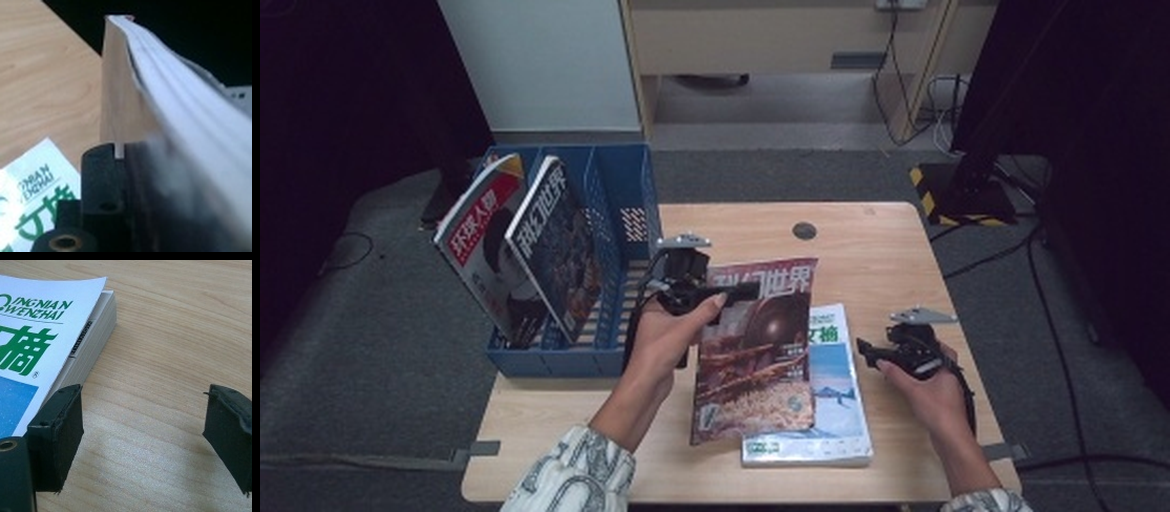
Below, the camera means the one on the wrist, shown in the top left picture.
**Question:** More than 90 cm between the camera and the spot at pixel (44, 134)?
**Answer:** no

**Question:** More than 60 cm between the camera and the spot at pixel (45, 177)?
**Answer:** no

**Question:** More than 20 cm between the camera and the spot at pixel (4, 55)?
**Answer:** yes

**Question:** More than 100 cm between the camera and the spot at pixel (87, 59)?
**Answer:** no

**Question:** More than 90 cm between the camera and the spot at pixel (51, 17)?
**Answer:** no

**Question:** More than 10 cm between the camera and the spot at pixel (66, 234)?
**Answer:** no

